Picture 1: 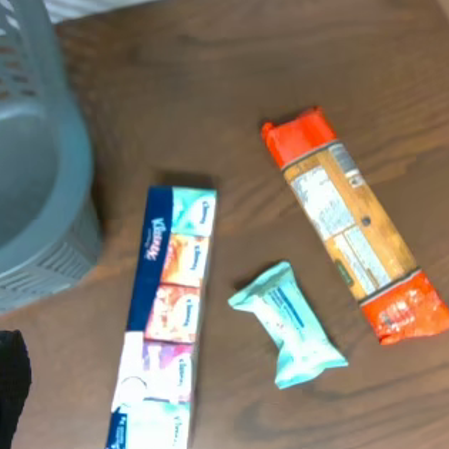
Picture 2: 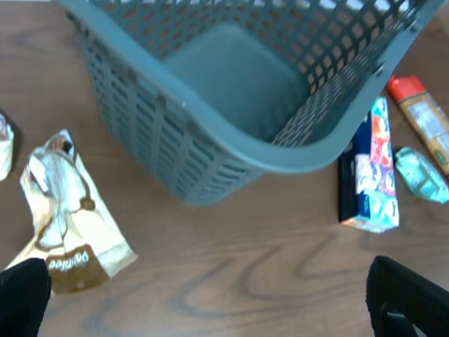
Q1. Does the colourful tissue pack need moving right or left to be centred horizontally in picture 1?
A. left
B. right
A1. B

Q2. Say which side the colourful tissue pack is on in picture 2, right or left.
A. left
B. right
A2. B

